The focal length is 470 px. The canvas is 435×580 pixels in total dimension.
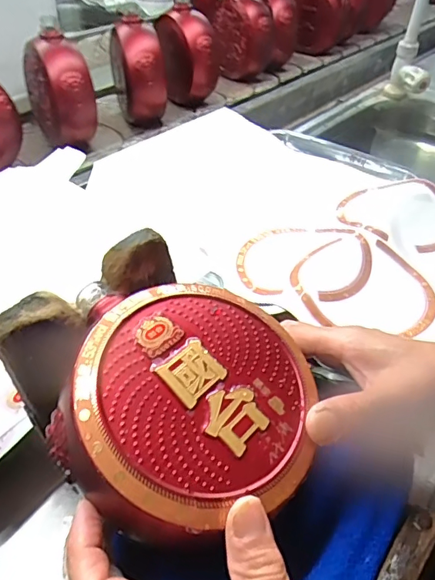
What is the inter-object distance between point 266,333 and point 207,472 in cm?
8.7

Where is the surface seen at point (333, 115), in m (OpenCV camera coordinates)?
(0.210, -0.316, 0.842)

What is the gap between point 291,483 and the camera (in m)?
0.230

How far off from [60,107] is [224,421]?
51.8cm

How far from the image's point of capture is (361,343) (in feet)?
0.918

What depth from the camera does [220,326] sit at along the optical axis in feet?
0.876

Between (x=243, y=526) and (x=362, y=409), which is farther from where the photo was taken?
(x=362, y=409)

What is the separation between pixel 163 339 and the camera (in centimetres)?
25.1

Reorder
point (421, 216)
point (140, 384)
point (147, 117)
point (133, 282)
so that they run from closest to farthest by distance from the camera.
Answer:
point (140, 384)
point (133, 282)
point (421, 216)
point (147, 117)

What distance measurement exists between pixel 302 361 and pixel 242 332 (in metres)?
0.038

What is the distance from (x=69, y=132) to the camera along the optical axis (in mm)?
628

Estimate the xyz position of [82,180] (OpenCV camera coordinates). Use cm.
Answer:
(-17.1, -13.8, 58.4)

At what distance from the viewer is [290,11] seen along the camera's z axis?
0.892m

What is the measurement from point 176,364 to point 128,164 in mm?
505

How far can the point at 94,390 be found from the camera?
8.90 inches

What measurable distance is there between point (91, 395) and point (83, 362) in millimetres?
18

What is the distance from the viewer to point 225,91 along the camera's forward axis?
2.868ft

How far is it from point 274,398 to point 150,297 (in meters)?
0.088

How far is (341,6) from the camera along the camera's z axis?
971 millimetres

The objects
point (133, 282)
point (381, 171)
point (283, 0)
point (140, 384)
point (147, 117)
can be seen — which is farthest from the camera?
point (283, 0)

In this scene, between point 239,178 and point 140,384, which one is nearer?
point 140,384

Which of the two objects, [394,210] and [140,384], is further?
[394,210]

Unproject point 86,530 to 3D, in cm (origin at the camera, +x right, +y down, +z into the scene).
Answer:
(-5.8, 10.6, 20.9)
